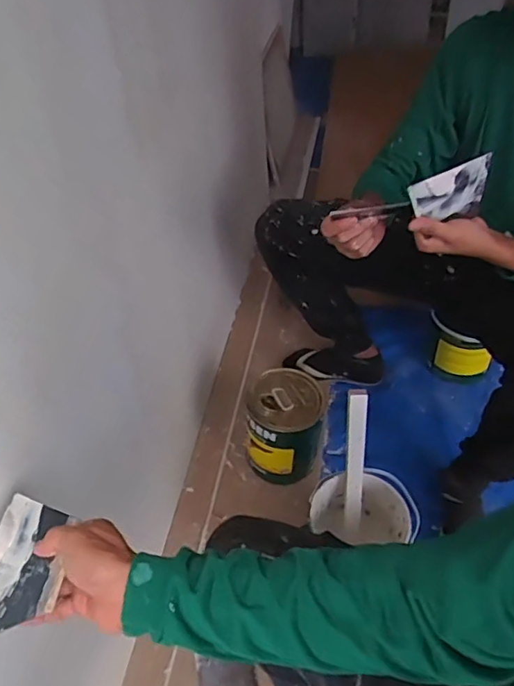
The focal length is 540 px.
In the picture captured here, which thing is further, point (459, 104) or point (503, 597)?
point (459, 104)

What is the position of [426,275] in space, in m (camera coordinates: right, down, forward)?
(0.343, -0.137, 1.096)

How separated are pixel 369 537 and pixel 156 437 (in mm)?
461

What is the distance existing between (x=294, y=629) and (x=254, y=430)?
0.709 m

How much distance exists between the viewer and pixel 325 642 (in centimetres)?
40.0

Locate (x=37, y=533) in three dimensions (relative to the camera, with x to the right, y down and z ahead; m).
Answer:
(-0.211, 0.183, 0.526)

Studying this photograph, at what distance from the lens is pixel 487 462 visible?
1.060 m

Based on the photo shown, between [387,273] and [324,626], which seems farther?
[387,273]

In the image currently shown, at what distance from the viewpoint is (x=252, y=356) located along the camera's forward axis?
1.484 meters

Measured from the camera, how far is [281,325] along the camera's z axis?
155.3 centimetres

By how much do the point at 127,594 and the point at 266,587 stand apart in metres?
0.113

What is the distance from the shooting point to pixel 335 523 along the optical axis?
3.511 ft

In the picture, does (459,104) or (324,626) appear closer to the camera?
(324,626)

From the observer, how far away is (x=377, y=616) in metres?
0.394

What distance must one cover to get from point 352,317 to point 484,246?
62.4 centimetres

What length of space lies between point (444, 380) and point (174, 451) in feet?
2.502

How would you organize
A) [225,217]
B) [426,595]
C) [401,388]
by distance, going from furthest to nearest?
1. [225,217]
2. [401,388]
3. [426,595]

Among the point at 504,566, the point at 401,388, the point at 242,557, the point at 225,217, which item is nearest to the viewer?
the point at 504,566

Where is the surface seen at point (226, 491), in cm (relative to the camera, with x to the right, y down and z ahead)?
(-6.8, 32.9, 121.2)

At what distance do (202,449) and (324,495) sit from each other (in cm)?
39.1

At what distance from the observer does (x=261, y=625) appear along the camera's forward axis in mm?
412

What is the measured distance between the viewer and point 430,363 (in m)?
1.449

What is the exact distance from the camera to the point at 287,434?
1.081 metres
